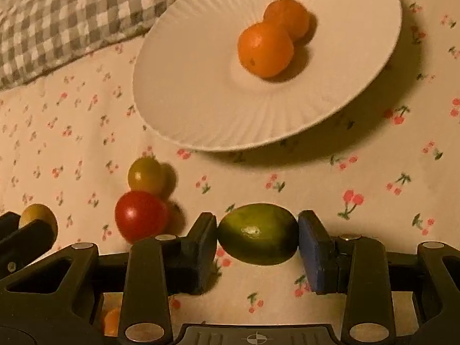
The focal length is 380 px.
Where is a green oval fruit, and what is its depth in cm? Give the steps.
Pixel: (257, 234)
Edges: (258, 203), (258, 265)
Apparent size = 265 - 203 = 62 px
Physical size: about 2.3 cm
Depth = focal length * physical size / apparent size = 380 * 2.3 / 62 = 14.1 cm
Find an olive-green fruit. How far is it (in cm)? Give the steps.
Pixel: (146, 175)
Edges: (128, 170), (165, 178)
Apparent size = sqrt((165 - 128)^2 + (178 - 170)^2) = 38 px
Physical size: about 2.8 cm
Depth = focal length * physical size / apparent size = 380 * 2.8 / 38 = 28.0 cm
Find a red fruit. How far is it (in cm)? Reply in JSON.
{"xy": [141, 216], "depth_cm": 23.5}
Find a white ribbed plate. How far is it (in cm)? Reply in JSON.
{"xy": [196, 82], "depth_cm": 30.3}
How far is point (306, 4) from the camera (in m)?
0.310
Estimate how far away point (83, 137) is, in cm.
33.9
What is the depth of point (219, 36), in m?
0.328
